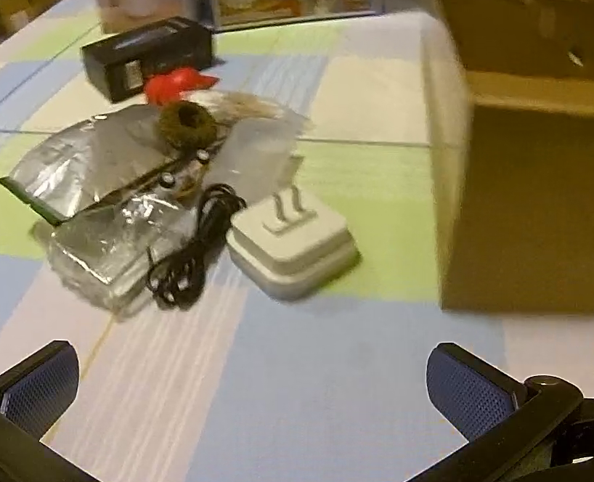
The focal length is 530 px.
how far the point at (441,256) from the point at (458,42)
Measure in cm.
31.0 cm

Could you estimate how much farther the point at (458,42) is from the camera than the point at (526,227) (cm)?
26.5 cm

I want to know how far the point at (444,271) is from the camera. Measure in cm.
29.7 cm

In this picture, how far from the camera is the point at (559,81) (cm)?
51.9 cm

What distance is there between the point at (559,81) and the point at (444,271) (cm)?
35.2 cm

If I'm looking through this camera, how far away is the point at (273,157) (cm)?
40.2 cm

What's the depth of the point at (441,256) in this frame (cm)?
31.2 cm

